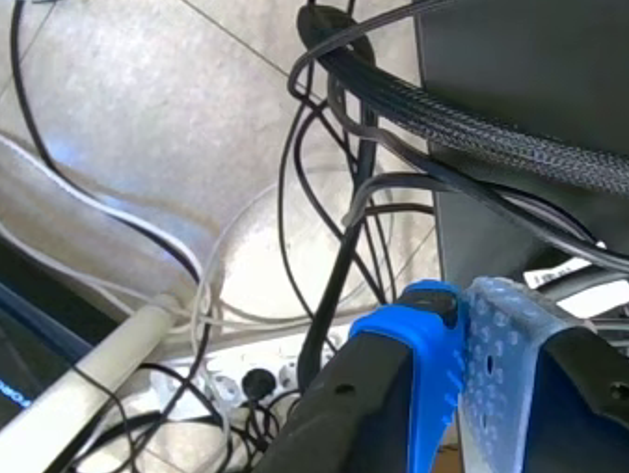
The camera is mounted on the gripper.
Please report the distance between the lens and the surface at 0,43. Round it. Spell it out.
eighty-one centimetres
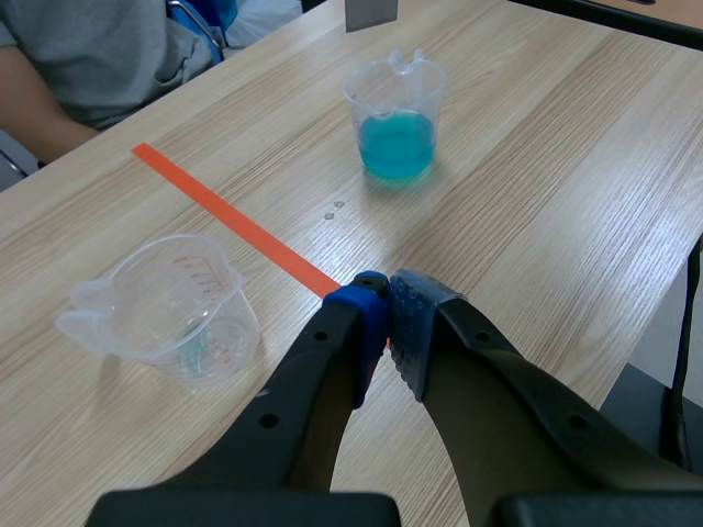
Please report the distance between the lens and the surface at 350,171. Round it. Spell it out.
forty-five centimetres
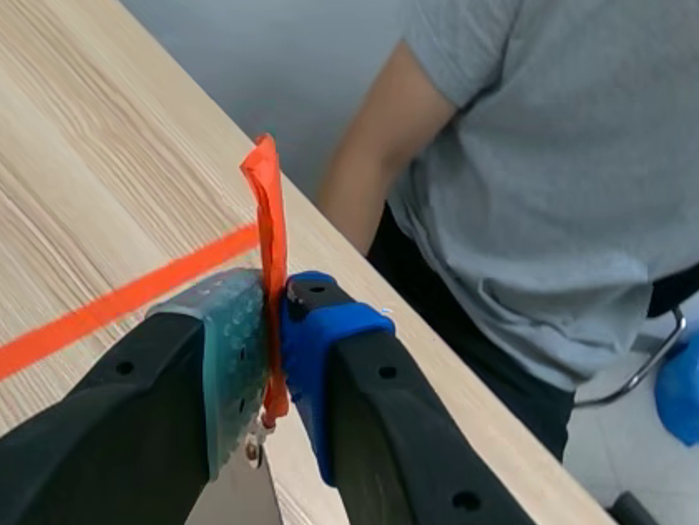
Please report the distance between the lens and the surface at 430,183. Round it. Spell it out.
seventy-nine centimetres
